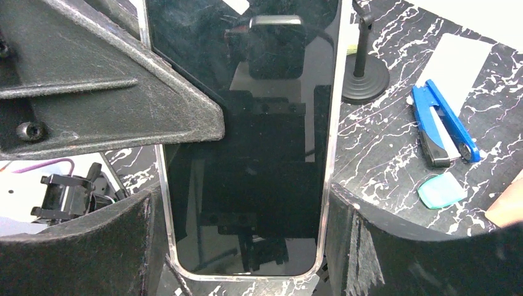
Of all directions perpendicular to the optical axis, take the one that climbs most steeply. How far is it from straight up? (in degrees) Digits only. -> 63
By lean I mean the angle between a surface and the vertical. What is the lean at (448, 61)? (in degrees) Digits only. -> 88
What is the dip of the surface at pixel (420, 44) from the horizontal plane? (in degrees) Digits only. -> 0
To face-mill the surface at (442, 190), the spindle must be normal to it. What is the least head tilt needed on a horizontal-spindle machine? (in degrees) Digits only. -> 83
